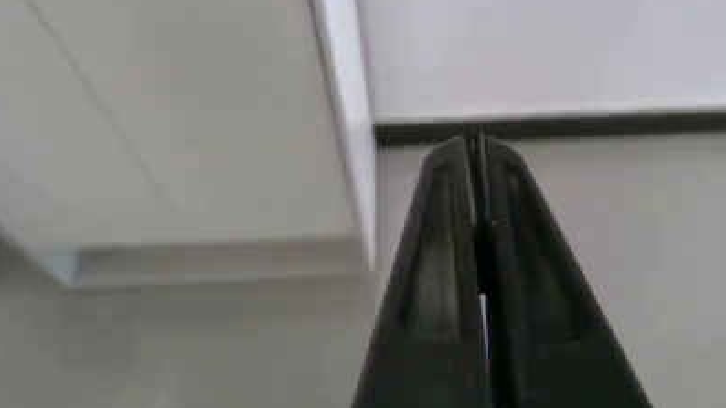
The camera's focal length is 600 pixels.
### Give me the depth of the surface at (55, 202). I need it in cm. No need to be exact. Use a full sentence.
The z-distance from the camera to the surface at (55, 202) is 103 cm.

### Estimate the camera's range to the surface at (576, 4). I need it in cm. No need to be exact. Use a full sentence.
The distance between the lens and the surface at (576, 4) is 106 cm.

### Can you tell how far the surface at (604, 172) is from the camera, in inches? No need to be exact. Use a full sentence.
Relative to the camera, the surface at (604, 172) sits at a depth of 48 in.

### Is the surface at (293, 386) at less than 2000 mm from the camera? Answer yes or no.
yes

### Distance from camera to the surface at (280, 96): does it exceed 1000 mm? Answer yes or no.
no

